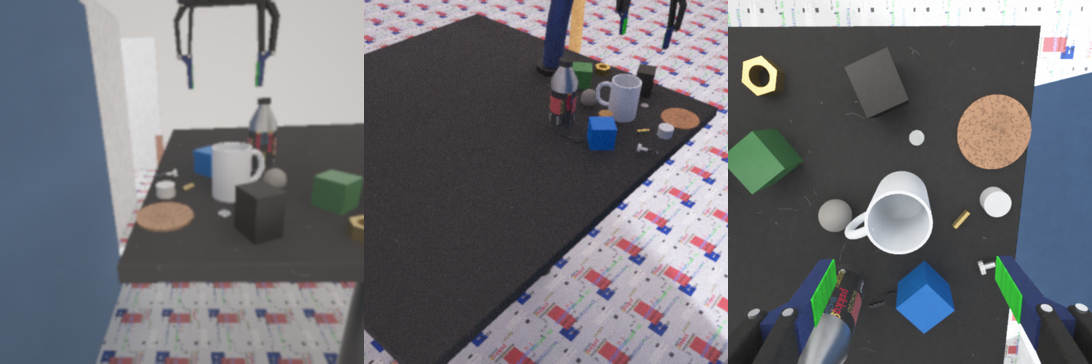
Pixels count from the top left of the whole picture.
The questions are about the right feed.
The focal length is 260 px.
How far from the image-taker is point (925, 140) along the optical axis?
1.100 feet

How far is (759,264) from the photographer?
383 mm

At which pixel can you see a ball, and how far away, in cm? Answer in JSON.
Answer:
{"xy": [834, 215], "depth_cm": 31.9}

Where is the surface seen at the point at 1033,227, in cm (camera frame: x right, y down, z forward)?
(48.7, 17.8, 100.9)

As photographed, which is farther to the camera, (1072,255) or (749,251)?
(1072,255)

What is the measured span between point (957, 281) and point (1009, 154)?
202 mm

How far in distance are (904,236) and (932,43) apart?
0.764 feet

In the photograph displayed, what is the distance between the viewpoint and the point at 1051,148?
34.55 inches

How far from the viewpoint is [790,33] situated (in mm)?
305

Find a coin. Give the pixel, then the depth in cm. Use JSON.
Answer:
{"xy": [916, 137], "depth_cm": 33.2}

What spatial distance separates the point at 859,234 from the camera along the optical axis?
0.916ft

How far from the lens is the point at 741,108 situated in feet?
1.072

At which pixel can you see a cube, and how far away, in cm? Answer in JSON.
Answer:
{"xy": [924, 298], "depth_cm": 33.1}

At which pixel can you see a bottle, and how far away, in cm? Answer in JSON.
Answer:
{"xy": [836, 319], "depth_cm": 28.2}

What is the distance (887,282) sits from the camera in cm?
38.8

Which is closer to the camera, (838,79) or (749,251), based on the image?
(838,79)

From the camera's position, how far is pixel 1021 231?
1.123m

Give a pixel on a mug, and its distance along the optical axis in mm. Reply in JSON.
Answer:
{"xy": [896, 215], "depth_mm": 357}

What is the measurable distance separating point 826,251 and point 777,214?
0.086 metres

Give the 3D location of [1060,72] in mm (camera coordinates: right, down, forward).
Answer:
(658, -479, 1122)

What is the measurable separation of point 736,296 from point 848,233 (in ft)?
0.843

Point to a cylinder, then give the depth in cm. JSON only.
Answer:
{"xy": [995, 201], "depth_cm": 33.2}

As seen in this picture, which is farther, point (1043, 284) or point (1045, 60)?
point (1045, 60)
